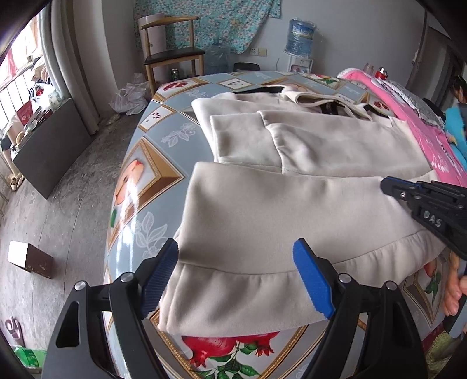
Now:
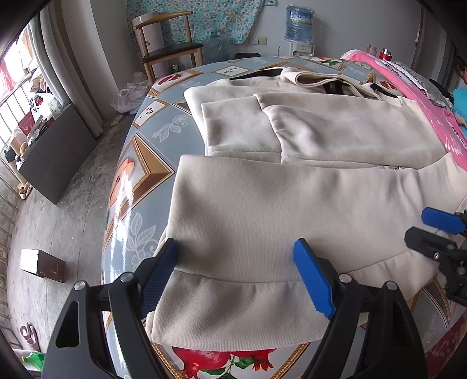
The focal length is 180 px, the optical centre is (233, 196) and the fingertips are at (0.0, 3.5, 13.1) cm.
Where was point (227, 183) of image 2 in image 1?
[235, 187]
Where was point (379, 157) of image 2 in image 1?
[366, 173]
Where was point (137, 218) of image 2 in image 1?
[148, 217]
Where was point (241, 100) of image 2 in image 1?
[247, 116]
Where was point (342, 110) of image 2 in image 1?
[336, 130]
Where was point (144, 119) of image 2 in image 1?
[151, 124]
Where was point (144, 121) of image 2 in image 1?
[151, 125]
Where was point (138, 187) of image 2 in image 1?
[148, 188]
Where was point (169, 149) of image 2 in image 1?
[178, 155]
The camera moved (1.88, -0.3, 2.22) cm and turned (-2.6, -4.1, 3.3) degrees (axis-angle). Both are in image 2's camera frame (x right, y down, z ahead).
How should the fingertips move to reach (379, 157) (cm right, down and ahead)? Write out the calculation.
Same point in image 1: (366, 173)
Lens distortion: too large to triangulate
Estimated depth ≈ 14.1 cm
Right of the camera ≈ 15.6 cm
Down from the camera ≈ -4.2 cm
From the fingertips = (right, down, depth) − fingertips = (15.6, -4.2, 14.1) − (0.0, 3.5, 13.1) = (15.6, -7.7, 1.0) cm
Would closing now pinch that exact spot? no
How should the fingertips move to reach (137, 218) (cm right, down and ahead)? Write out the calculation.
Same point in image 1: (148, 217)
Lens distortion: too large to triangulate
Estimated depth ≈ 15.6 cm
Right of the camera ≈ -9.4 cm
Down from the camera ≈ 2.2 cm
From the fingertips = (right, down, depth) − fingertips = (-9.4, 2.2, 15.6) − (0.0, 3.5, 13.1) = (-9.4, -1.3, 2.5) cm
Would closing now pinch that exact spot? no
